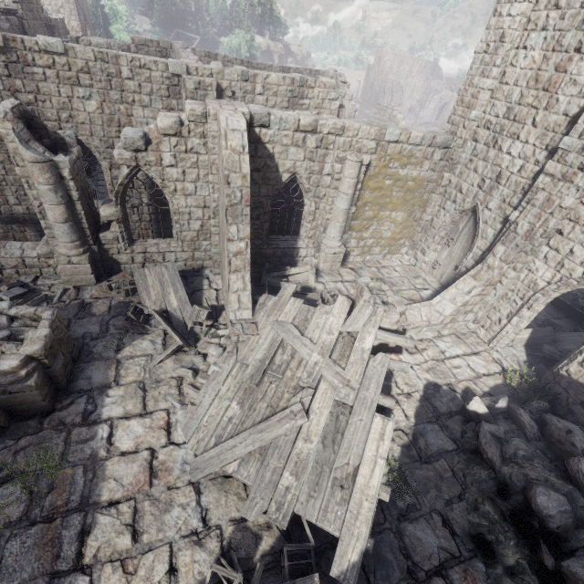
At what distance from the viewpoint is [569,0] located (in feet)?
27.8

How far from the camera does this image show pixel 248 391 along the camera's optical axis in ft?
25.7

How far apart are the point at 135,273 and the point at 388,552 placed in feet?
35.2

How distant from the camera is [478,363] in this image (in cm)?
1073

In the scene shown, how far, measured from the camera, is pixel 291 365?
8.12 meters

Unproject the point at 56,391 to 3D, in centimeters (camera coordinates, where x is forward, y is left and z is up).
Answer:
(753, 608, -258)

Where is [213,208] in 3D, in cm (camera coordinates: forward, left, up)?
(1080, 292, 309)

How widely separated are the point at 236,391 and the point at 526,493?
736 cm

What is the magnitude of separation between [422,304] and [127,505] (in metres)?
10.8

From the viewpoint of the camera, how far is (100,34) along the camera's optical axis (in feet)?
135

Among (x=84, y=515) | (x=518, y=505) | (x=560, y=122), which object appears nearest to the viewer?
(x=84, y=515)

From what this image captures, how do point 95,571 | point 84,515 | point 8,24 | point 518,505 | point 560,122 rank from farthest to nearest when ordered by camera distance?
1. point 8,24
2. point 560,122
3. point 518,505
4. point 84,515
5. point 95,571

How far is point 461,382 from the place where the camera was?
9922mm

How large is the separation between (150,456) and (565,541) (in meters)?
9.26

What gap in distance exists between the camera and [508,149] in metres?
10.4

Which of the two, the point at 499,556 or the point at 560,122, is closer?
the point at 499,556

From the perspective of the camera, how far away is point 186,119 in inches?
370

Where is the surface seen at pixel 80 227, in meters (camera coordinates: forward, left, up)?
(9.89, 7.16, 2.18)

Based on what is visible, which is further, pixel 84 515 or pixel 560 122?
pixel 560 122

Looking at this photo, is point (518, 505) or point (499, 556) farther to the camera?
point (518, 505)

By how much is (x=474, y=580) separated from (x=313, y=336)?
6175 mm

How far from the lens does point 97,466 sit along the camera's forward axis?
6566 mm

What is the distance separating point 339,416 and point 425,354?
523cm
